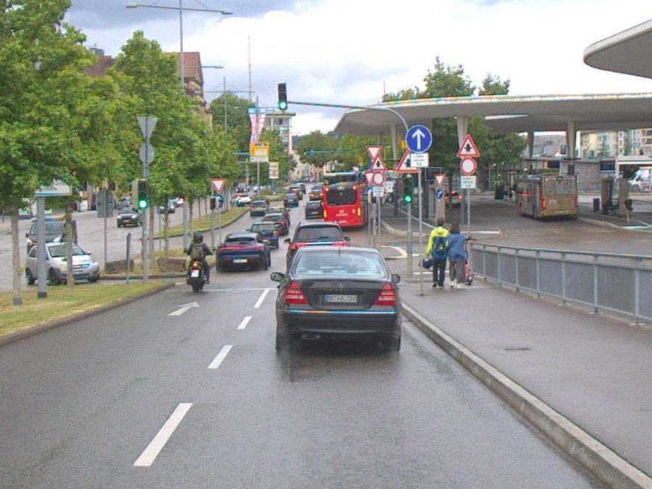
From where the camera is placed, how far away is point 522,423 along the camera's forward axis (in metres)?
10.1

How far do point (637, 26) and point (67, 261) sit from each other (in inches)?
723

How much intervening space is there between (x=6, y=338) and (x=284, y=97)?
22039mm

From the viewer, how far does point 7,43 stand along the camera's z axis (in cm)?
2512

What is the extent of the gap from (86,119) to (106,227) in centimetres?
1451

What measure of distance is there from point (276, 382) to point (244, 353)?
3.13 m

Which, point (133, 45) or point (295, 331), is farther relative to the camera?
point (133, 45)

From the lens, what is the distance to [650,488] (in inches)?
266

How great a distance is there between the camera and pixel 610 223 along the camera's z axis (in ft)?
247

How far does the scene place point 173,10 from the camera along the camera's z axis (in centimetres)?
6145

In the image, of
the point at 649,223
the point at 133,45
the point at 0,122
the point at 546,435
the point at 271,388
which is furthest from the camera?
the point at 649,223

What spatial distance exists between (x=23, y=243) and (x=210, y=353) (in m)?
11.2

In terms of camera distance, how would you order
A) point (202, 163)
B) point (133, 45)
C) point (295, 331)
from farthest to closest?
1. point (202, 163)
2. point (133, 45)
3. point (295, 331)

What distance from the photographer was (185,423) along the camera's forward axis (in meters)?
9.75

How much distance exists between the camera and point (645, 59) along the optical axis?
1597 inches

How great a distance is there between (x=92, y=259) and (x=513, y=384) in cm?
3218

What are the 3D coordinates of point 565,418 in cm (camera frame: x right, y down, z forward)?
(185, 129, 917)

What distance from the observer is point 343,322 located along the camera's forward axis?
14.8 m

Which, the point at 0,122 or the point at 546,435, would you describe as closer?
the point at 546,435

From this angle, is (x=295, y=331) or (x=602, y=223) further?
(x=602, y=223)

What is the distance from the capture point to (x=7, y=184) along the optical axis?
82.3ft

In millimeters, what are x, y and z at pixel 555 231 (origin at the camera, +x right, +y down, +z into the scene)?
(13954, -772, 71853)

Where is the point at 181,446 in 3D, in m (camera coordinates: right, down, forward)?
(-1.06, 1.41, 8.72)
